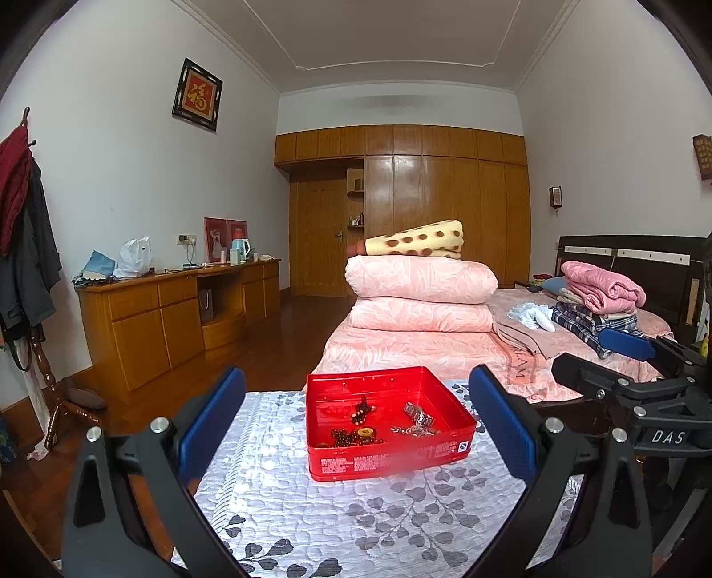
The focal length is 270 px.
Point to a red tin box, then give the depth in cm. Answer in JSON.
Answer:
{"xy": [391, 463], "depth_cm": 32.5}

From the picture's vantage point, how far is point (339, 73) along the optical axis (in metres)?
2.992

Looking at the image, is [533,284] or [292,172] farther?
[292,172]

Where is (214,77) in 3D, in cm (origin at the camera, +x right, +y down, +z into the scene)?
(-153.6, -229.9, 193.9)

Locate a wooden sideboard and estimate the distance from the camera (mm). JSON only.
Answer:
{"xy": [178, 311], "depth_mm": 1516}

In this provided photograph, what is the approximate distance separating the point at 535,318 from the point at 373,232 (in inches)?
107.14

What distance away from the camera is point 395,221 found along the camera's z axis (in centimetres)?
352.3

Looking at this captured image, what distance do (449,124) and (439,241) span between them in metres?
3.097

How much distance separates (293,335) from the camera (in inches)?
96.25

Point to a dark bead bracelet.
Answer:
[356,438]

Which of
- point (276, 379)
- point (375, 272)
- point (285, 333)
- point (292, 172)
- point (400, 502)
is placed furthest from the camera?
point (292, 172)

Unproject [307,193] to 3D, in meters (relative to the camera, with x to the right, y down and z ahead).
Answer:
(-0.821, -1.611, 4.204)

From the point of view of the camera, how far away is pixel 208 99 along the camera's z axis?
1.980 meters

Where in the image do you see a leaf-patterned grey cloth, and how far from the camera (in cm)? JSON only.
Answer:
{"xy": [312, 511], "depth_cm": 25.8}

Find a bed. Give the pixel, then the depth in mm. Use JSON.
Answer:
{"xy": [422, 351], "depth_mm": 972}

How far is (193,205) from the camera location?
7.008ft

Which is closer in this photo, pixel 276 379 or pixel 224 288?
pixel 276 379

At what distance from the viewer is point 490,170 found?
3168 mm

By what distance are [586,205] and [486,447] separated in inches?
106.41

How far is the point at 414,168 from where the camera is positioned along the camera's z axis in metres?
3.357

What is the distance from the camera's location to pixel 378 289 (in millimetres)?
1144

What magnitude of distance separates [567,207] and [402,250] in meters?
2.430
